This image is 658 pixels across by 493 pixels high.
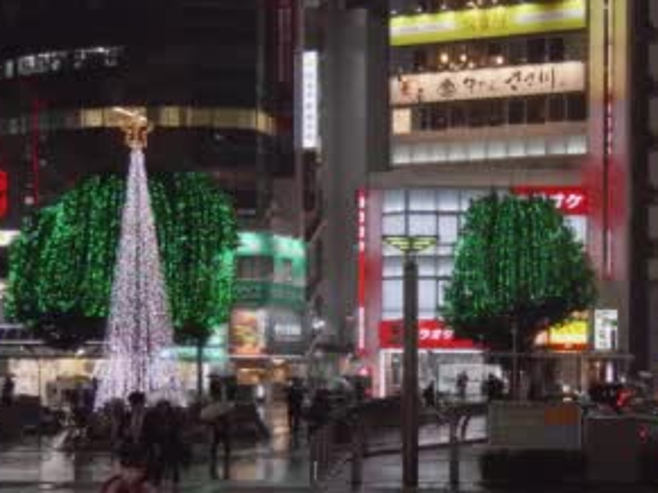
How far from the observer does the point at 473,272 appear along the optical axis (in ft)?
245

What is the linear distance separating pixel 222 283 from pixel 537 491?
97.1ft

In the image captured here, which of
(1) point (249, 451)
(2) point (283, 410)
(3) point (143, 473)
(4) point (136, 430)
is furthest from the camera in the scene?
(2) point (283, 410)

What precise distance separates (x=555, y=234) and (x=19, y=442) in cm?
3515

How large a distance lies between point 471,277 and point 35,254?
23124 millimetres

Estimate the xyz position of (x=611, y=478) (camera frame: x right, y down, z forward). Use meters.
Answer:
(5.07, 4.17, 29.67)

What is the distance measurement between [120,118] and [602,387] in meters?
20.5

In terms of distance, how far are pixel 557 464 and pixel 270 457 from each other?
11036 millimetres

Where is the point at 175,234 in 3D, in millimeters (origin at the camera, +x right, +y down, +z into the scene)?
(-5215, -432, 57238)

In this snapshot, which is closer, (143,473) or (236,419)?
(143,473)

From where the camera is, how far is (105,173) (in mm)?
59538

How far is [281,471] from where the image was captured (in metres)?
34.4

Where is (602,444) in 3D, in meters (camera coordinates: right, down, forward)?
(4.91, 3.56, 29.68)

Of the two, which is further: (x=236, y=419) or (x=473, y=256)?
(x=473, y=256)

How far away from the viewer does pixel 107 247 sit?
56.8 meters

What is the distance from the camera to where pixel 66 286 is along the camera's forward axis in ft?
188

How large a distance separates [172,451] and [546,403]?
7392 mm

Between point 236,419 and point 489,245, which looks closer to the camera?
point 236,419

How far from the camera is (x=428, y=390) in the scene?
6335 centimetres

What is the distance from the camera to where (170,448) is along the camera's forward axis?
2667cm

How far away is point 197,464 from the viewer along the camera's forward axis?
37172 millimetres

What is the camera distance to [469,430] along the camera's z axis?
175 ft

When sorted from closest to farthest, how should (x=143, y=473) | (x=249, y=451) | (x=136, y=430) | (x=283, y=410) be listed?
(x=143, y=473) → (x=136, y=430) → (x=249, y=451) → (x=283, y=410)
